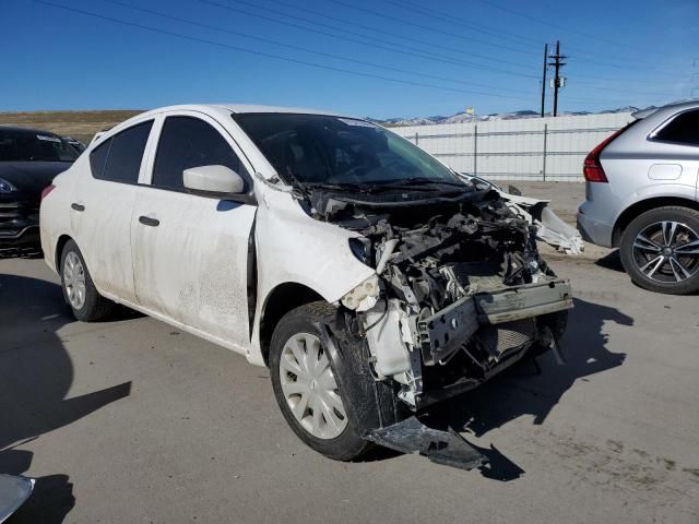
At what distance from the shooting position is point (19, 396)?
3904 mm

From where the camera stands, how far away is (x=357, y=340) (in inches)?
112

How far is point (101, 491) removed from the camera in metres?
2.82

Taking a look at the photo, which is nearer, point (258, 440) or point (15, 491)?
point (15, 491)

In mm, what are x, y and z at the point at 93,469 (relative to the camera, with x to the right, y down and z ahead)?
(-1306, 1061, 3010)

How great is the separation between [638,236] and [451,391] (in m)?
4.04

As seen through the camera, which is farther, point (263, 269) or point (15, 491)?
point (263, 269)

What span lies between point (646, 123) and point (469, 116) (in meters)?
43.4

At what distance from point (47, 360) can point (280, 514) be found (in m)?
2.82

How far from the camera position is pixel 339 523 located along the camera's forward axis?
2.56 m

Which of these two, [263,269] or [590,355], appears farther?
[590,355]

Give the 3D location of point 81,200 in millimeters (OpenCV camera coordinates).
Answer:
(-2302, -530, 5066)

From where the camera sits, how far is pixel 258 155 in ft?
11.6

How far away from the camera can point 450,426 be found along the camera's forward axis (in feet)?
10.7

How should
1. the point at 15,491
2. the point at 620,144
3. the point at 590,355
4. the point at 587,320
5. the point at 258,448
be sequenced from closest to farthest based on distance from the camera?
the point at 15,491
the point at 258,448
the point at 590,355
the point at 587,320
the point at 620,144

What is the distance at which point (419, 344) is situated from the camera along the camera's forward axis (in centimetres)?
265

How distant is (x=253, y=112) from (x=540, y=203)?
6.67 feet

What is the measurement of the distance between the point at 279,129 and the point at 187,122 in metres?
0.72

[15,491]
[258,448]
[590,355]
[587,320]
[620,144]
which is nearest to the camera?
[15,491]

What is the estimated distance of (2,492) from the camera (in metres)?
2.70

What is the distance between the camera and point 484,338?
3.21m

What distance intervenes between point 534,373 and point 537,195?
11.3 metres

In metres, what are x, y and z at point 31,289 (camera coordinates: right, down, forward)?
(-3.64, 0.32, 6.75)
